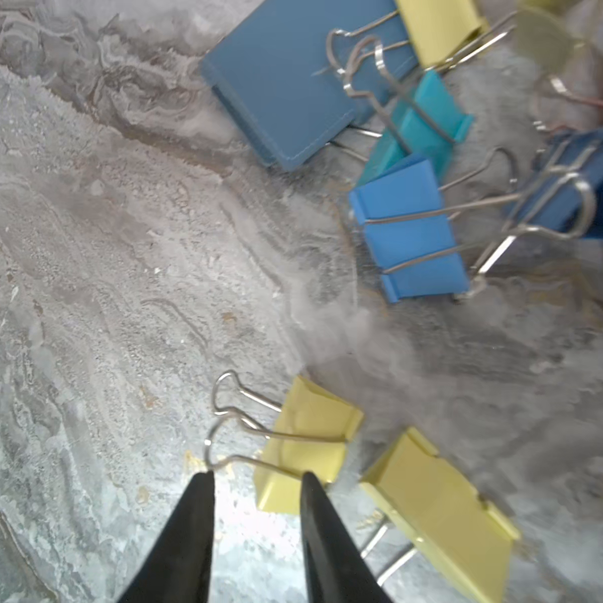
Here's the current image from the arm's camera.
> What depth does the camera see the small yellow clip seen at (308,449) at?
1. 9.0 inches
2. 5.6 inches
2.
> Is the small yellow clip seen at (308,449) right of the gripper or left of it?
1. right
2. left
1.
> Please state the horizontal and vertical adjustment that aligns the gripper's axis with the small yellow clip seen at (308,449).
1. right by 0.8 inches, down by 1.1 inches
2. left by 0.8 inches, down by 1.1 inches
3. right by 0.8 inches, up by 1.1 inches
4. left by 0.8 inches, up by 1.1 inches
1.
